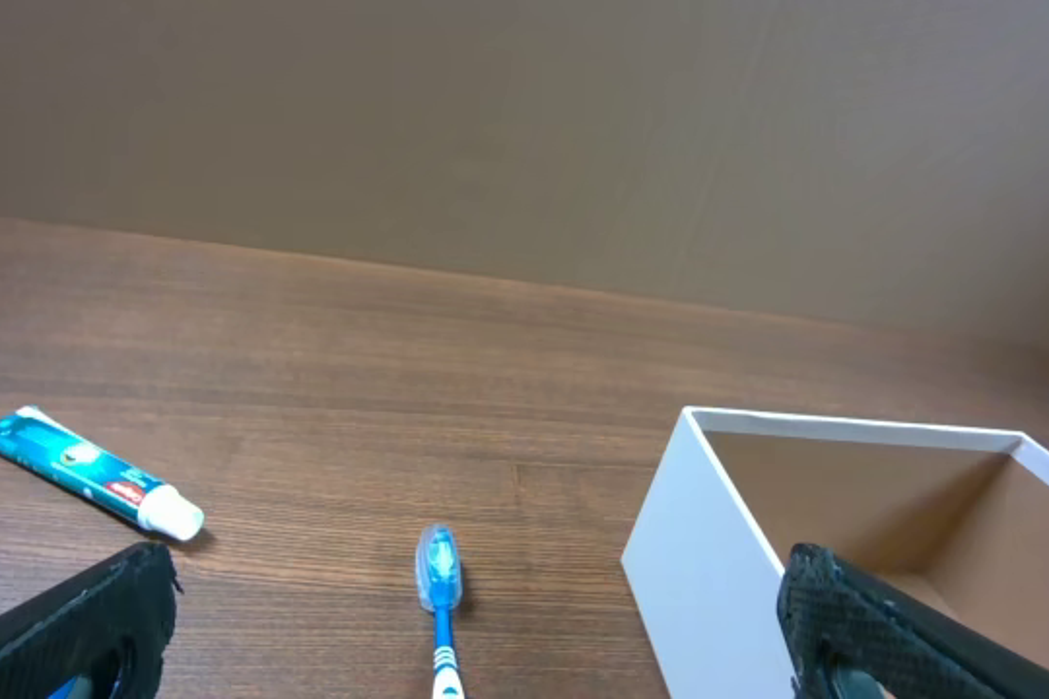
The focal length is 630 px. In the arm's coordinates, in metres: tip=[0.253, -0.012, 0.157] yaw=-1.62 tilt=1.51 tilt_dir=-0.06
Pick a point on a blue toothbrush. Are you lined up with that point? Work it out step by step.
Blue toothbrush: at (438, 564)
Spot straight below the gripper: below the image
Offset right in the image ≈ 0.006 m
Offset up in the image ≈ 0.134 m
Image right, in the arm's axes = (cos(yaw), sin(yaw)) = (cos(-1.62), sin(-1.62)) = (-0.049, -0.999)
Image up, in the arm's axes = (-sin(yaw), cos(yaw)) = (0.999, -0.049)
Move = offset right · image right + offset up · image up = 0.006 · (-0.049, -0.999) + 0.134 · (0.999, -0.049) = (0.134, -0.013) m
New position = tip + move = (0.253, -0.012) + (0.134, -0.013) = (0.387, -0.025) m
Distance to move = √(0.134² + (-0.013)²) = 0.135 m
Lined up (within 0.02 m)? 0.135 ≥ 0.02, so no
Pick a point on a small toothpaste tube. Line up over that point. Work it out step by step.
Small toothpaste tube: at (24, 437)
Spot straight below the gripper: below the image
Offset right in the image ≈ -0.212 m
Offset up in the image ≈ 0.192 m
Image right, in the arm's axes = (cos(yaw), sin(yaw)) = (cos(-1.62), sin(-1.62)) = (-0.049, -0.999)
Image up, in the arm's axes = (-sin(yaw), cos(yaw)) = (0.999, -0.049)
Move = offset right · image right + offset up · image up = -0.212 · (-0.049, -0.999) + 0.192 · (0.999, -0.049) = (0.202, 0.202) m
New position = tip + move = (0.253, -0.012) + (0.202, 0.202) = (0.455, 0.190) m
Distance to move = √(0.202² + 0.202²) = 0.286 m
Lined up to begin with (within 0.02 m)? 0.286 ≥ 0.02, so no
